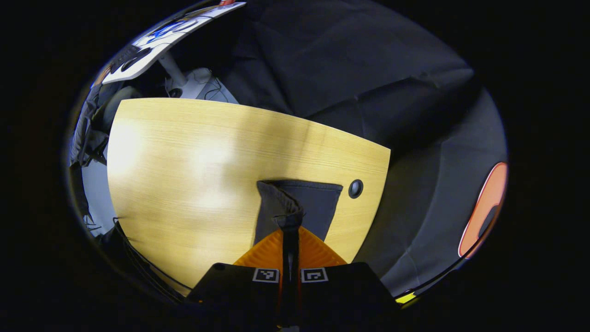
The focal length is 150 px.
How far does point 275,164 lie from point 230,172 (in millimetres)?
87

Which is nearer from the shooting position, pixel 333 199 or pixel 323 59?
pixel 333 199

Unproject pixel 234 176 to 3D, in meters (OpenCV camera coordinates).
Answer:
(-0.110, 0.018, 0.255)

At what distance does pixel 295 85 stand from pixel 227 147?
546mm

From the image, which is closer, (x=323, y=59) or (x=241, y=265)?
(x=241, y=265)

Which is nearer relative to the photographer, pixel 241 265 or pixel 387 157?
pixel 241 265

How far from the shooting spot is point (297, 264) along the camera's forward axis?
0.078m

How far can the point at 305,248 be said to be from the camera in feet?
0.325

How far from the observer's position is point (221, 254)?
0.257 m

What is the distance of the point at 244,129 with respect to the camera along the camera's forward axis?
0.823 ft

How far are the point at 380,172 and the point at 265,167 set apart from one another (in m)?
0.329

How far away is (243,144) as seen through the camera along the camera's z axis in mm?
254

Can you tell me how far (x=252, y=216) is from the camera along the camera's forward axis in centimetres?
27.4

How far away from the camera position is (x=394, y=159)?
37.7 centimetres

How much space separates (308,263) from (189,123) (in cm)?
29.5

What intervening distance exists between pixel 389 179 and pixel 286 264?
0.425 meters

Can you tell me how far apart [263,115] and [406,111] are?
415mm

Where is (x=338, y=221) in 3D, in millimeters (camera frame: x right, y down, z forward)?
(118, 160, 356)

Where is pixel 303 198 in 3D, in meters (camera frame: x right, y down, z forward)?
(0.020, 0.073, 0.303)

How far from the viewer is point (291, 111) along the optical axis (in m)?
0.817

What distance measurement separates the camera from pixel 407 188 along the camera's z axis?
0.303m

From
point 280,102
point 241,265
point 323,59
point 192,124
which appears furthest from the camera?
point 280,102

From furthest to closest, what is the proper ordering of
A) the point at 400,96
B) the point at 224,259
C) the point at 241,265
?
the point at 400,96
the point at 224,259
the point at 241,265
